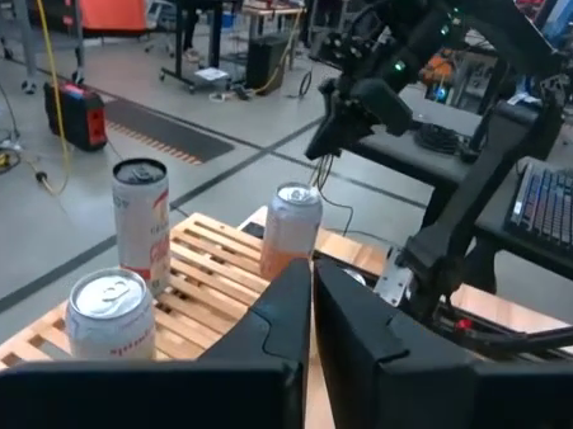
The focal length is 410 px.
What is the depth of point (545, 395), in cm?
3.5
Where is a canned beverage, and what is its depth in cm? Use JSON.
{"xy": [108, 316], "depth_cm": 29.3}
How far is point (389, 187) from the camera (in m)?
3.15
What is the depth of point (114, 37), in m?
5.68
